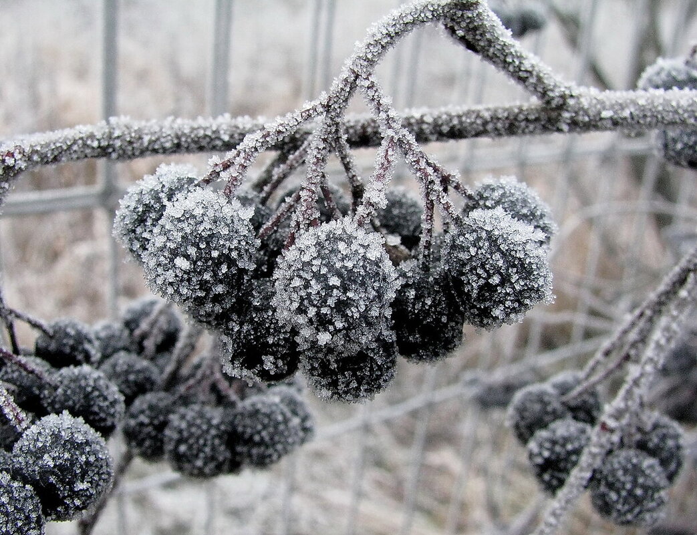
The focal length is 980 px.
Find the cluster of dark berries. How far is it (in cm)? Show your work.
Pixel: (337, 276)
Opposite edges: (131, 252), (550, 284)
Apparent span = √((550 - 131)² + (284 - 252)²) = 420 px
Actual span ≈ 3.2 cm
Depth = focal length × actual span / apparent span = 980 × 3.2 / 420 = 7.5 cm
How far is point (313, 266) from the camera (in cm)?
6.9
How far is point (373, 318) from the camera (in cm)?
7.1
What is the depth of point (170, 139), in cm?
8.2
